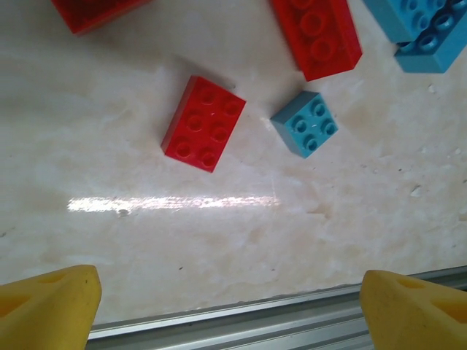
axial distance tip to the red lego at (203,122):
87 mm
forward reach from the jaw tips to the aluminium rail at (255,317):
113 mm
horizontal and vertical end effector correction for the aluminium rail at (255,317):
Right 24 mm, down 163 mm
the small blue lego at (305,124) approach depth from the jaw tips:
110 mm
wrist-cam fingertip alignment to the small blue lego at (305,124):
Right 47 mm, up 22 mm
